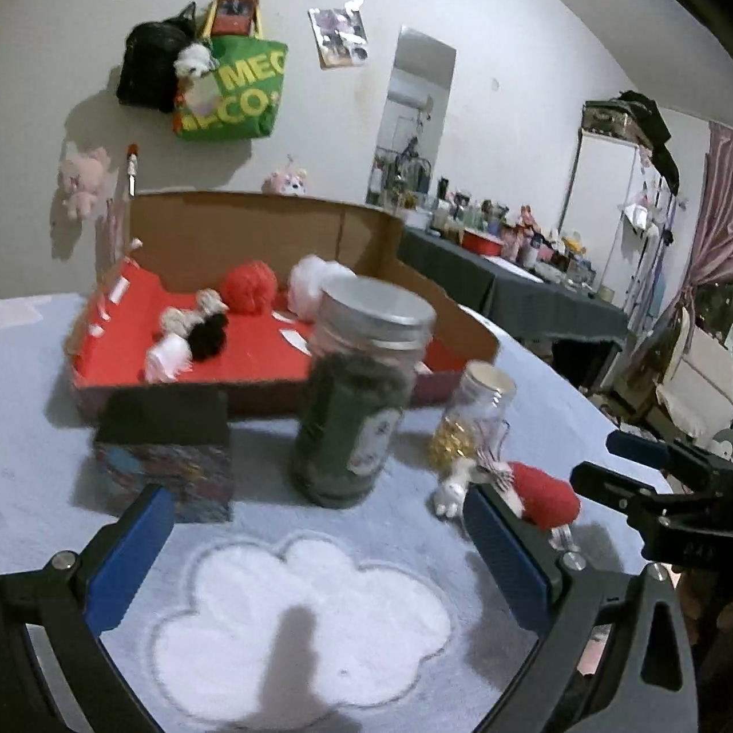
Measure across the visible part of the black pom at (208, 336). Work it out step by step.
True span ≈ 3.4 cm
Opposite edges: (203, 320), (215, 355)
Span in the image = √((215 - 203)² + (355 - 320)²) = 37 px
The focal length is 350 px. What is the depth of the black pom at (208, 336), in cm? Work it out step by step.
Depth = focal length · true span / span in the image = 350 · 3.4 / 37 = 32.2 cm
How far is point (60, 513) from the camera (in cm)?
15.6
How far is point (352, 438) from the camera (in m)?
0.173
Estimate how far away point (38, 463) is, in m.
0.177
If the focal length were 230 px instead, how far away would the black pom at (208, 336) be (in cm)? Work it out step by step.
Depth = focal length · true span / span in the image = 230 · 3.4 / 37 = 21.1 cm
